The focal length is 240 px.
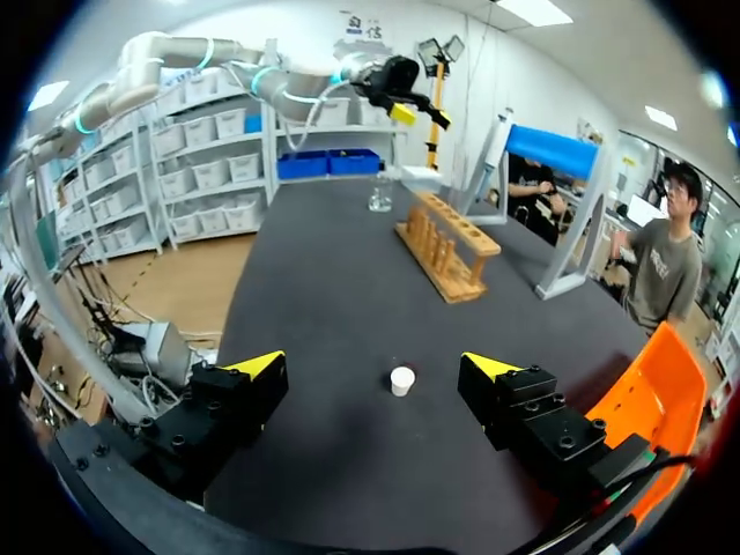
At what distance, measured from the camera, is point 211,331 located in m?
1.15

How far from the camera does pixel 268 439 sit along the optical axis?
166mm

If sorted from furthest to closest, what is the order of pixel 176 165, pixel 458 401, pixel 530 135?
pixel 176 165 > pixel 530 135 > pixel 458 401

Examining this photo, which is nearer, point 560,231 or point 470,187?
point 470,187

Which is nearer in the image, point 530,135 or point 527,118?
point 530,135

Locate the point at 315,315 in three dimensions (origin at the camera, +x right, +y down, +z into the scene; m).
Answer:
(-0.077, 0.057, 0.304)

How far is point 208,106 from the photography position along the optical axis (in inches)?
60.86

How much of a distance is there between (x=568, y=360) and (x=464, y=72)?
3.00 meters

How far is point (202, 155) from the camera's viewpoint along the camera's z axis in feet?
6.01

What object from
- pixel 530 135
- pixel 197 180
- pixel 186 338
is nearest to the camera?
pixel 530 135

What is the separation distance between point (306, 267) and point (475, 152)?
2946mm

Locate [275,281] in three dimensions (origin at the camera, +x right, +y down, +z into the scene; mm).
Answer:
(-153, 16, 358)

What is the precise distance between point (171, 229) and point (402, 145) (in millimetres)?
2401

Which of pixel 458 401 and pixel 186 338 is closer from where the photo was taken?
pixel 458 401

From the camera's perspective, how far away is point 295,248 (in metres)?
0.44

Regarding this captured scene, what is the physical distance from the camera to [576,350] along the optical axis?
24.1cm

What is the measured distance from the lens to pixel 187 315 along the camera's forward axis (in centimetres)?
122.9

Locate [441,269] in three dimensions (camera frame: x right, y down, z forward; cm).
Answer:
(9.9, -0.1, 35.6)

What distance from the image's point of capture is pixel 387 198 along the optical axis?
0.59 m

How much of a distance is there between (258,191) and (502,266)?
7.511ft

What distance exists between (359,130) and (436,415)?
2.02m

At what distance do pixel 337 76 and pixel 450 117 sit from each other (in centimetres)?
242.3

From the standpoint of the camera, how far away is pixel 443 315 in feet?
1.02
